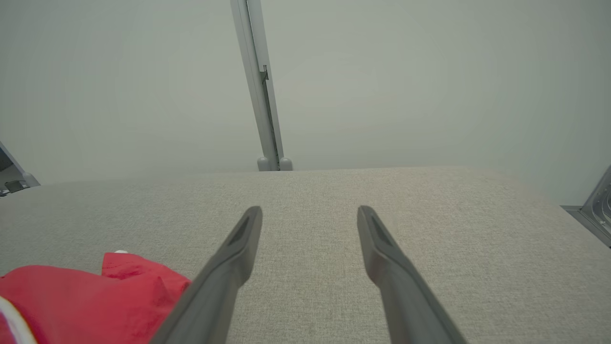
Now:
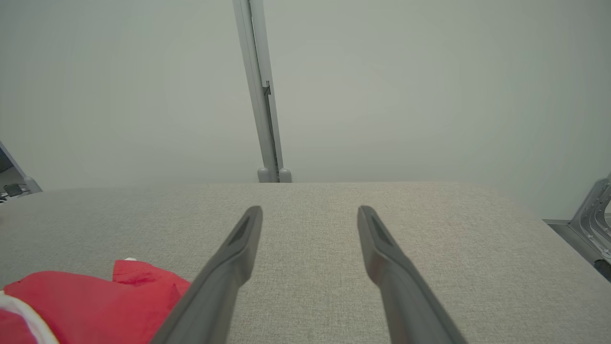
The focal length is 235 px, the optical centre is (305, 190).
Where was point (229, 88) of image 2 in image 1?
[225, 74]
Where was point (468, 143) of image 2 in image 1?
[475, 127]
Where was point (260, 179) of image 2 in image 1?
[260, 168]
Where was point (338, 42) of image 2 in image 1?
[338, 21]
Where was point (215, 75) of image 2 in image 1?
[210, 61]
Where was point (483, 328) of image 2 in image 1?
[501, 320]
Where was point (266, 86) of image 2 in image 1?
[263, 70]
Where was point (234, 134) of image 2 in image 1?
[232, 122]
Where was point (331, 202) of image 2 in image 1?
[333, 189]
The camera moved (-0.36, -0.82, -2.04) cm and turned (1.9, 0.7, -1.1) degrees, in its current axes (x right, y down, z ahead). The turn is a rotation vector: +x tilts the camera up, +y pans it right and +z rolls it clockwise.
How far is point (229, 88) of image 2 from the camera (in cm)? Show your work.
Match in image 1: (225, 74)
Lens distortion: small
With the camera's turn undone = (225, 74) rotated by (-1.9, -0.7, 1.1) degrees = (225, 82)
Disparity in y = 82 - 88 = -6 px, too small to triangulate
Depth ≈ 65.5 cm
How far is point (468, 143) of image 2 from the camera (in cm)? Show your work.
Match in image 1: (475, 127)
Lens distortion: small
With the camera's turn undone = (475, 127) rotated by (-1.9, -0.7, 1.1) degrees = (470, 139)
Disparity in y = 139 - 143 = -4 px, too small to triangulate
Depth ≈ 65.2 cm
